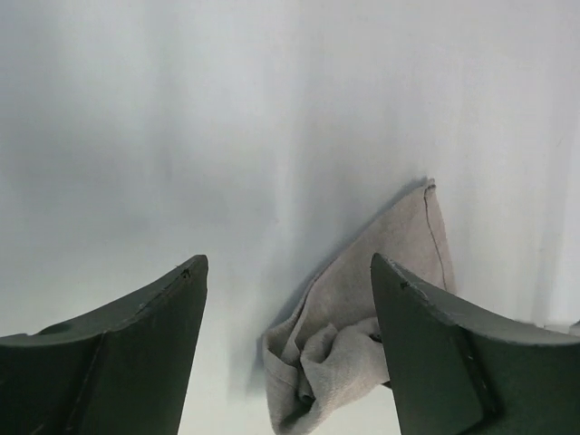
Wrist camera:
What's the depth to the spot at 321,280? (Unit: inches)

around 9.3 in

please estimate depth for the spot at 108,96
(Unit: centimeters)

around 14.9 cm

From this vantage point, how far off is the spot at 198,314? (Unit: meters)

around 0.134 m

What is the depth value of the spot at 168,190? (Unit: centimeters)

around 17.0 cm

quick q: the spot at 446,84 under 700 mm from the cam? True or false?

true

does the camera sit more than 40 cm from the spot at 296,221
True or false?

false

